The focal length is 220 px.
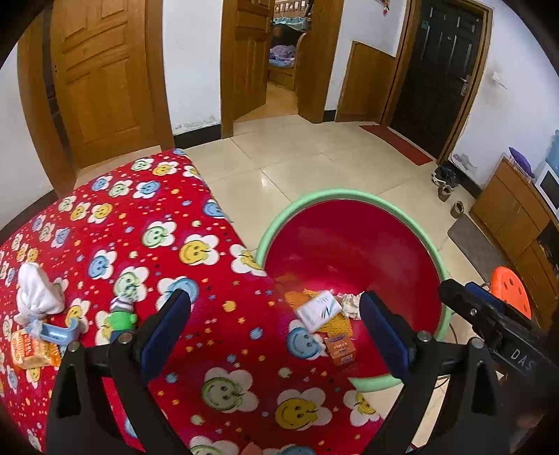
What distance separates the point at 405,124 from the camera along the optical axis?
1941 mm

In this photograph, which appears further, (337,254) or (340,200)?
(337,254)

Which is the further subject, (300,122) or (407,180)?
(300,122)

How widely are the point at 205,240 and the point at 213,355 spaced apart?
4.12 inches

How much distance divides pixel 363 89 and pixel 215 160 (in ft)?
5.427

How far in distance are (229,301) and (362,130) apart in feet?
7.242

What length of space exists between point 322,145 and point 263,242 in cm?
149.5

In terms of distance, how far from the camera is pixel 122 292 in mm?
149

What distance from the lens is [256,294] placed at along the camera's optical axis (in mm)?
167

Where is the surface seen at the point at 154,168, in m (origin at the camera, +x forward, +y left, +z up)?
(0.269, 0.179, 0.092)

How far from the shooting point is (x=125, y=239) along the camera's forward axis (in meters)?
0.187

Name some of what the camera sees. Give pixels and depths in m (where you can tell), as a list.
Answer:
- cabinet [507,217]
- orange packet [31,352]
- small orange box [341,350]: 0.333 m

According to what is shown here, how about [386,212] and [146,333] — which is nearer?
[146,333]

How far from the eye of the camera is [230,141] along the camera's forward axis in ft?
4.745

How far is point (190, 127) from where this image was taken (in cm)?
125.5

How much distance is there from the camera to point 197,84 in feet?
3.436

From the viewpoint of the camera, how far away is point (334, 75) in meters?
1.472

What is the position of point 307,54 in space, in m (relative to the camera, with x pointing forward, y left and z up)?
(1.432, -0.275, 1.586)
